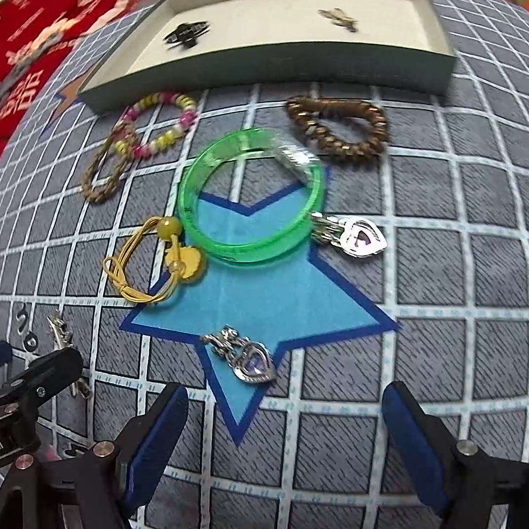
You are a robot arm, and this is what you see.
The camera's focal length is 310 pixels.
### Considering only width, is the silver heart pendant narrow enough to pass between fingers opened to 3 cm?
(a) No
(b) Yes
b

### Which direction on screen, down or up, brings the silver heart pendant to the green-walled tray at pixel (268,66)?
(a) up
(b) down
a

